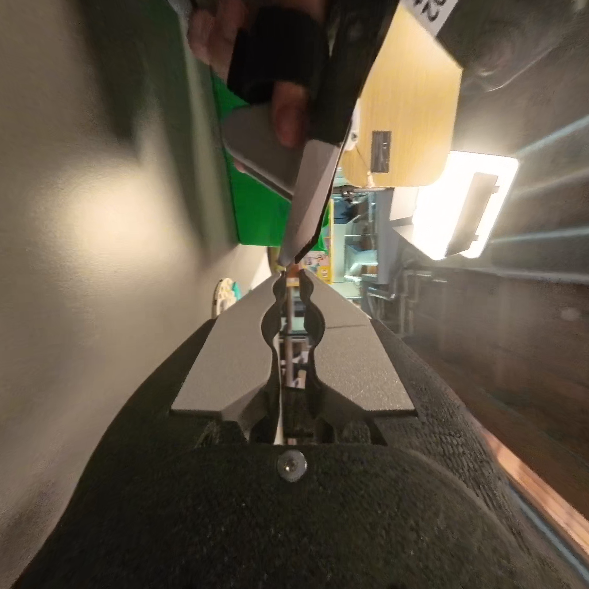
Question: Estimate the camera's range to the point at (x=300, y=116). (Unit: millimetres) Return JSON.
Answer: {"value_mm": 110}

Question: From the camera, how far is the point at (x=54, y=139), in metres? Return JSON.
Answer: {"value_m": 0.07}

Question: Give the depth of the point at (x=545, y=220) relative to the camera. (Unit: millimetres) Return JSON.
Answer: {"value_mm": 2148}

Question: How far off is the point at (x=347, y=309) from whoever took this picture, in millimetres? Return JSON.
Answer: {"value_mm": 101}

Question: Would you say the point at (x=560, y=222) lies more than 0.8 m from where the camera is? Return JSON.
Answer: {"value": true}

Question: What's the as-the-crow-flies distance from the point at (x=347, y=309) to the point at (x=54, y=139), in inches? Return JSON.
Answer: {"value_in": 4}

